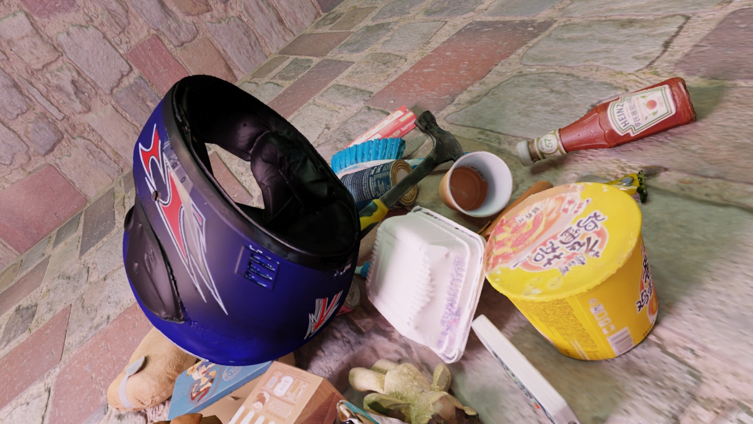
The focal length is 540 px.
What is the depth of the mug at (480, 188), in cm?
69.4
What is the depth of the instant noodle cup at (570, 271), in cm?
48.9
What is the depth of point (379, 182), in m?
0.83
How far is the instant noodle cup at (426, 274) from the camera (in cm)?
59.4
